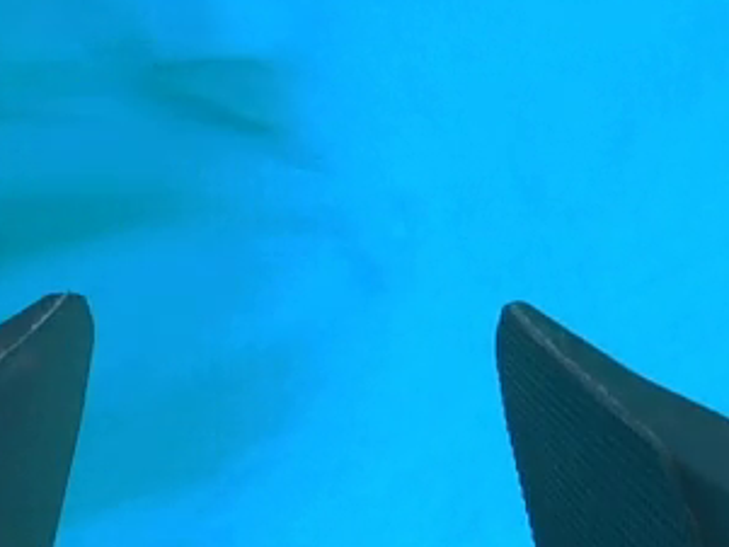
<question>From the camera, how far is point column 282, row 335 in inches? A rough figure will do. Write numbers in words.</question>
<answer>Nine inches.</answer>
<question>Does point column 221, row 105 or point column 676, row 250 sit farther from the camera?</question>
<answer>Point column 676, row 250.</answer>
<question>Could you tell me how far apart point column 451, row 480 and point column 398, row 42 really are in inches? A rough figure will do. Write numbers in words.</question>
<answer>Five inches.</answer>
<question>Which is farther out, point column 398, row 42 or point column 451, row 480?</question>
<answer>Point column 451, row 480.</answer>
